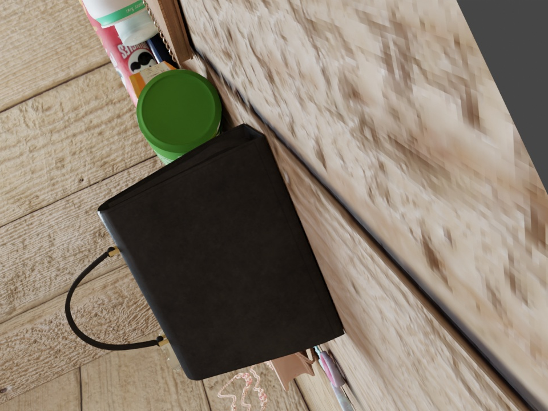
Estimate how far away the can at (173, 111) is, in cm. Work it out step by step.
Edge pixels: (141, 131), (215, 88)
Real size ≈ 9.3 cm
Size in pixels = √((215 - 141)² + (131 - 88)²) = 86 px
Focal length ≈ 520 px
Depth = focal length · real size / size in pixels = 520 · 9.3 / 86 = 56.2 cm
